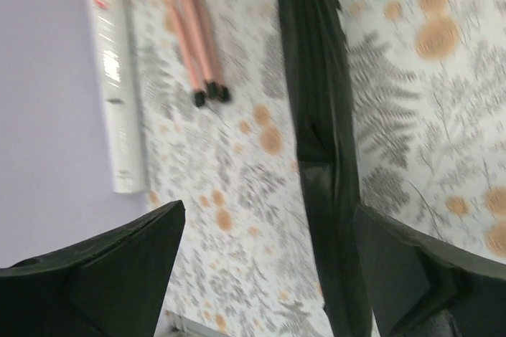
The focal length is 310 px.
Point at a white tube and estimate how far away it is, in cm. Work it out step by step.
Location: (108, 14)
Edge pixels: (102, 97), (134, 93)
Size in pixels = √((134 - 102)² + (97 - 93)²) = 32 px
Real size ≈ 5.9 cm
Distance from the camera = focal length · real size / size in pixels = 310 · 5.9 / 32 = 57.2 cm
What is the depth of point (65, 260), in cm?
7.8
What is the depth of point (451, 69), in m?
0.308
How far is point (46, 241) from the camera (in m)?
0.557
